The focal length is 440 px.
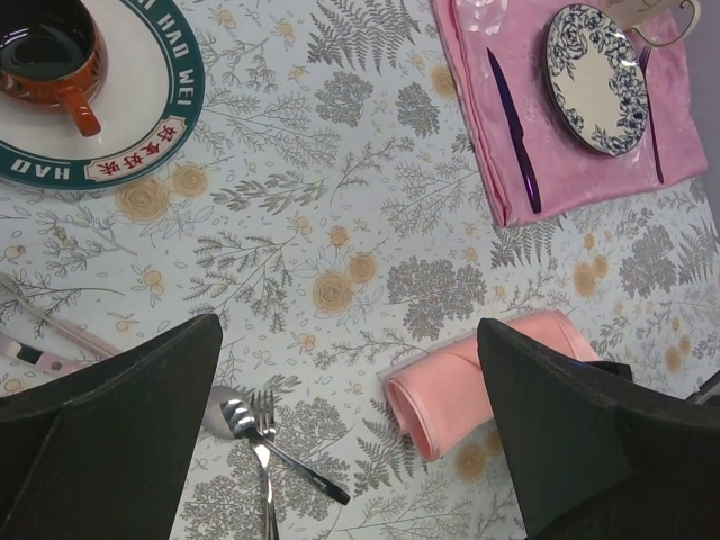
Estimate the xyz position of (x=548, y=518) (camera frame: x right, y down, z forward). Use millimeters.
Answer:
(44, 54, 97)

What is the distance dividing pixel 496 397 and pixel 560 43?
637mm

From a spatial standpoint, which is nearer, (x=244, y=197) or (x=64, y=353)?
(x=64, y=353)

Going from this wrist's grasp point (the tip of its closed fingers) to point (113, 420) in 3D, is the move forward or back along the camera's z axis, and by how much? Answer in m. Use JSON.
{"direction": "back", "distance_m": 0.065}

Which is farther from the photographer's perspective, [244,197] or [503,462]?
[503,462]

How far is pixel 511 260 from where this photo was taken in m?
0.53

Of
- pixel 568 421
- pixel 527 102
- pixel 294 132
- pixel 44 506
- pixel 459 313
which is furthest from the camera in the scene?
pixel 527 102

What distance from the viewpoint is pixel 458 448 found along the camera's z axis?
0.46m

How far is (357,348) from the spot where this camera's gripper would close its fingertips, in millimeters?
280

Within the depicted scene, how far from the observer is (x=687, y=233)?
0.71 metres

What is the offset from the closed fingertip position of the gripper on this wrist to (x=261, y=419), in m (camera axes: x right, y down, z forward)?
(-0.075, 0.106, 0.227)

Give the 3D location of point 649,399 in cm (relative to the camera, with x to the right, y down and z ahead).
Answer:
(5.5, 2.3, 8.0)

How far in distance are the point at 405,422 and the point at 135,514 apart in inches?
13.94

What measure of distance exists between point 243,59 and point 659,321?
2.186ft

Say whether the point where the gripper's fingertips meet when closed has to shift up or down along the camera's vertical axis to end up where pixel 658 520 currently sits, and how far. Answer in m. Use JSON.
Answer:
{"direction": "down", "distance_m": 0.019}

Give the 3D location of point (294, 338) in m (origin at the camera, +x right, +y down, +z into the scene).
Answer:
(-0.051, 0.058, 0.398)

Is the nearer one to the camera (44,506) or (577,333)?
(44,506)

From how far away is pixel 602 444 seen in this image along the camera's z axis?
3.00 inches

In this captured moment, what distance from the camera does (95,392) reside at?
8.2cm

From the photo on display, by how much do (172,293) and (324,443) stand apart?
188 millimetres

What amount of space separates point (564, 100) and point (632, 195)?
188mm

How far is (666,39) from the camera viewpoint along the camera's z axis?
0.72m

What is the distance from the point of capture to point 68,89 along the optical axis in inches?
11.33

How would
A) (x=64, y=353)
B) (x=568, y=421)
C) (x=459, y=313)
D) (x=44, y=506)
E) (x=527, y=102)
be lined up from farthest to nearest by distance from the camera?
1. (x=527, y=102)
2. (x=459, y=313)
3. (x=64, y=353)
4. (x=568, y=421)
5. (x=44, y=506)

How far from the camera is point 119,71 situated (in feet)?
1.14

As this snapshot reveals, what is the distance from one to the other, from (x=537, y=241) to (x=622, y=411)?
1.699 feet

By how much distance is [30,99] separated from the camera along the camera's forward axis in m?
0.29
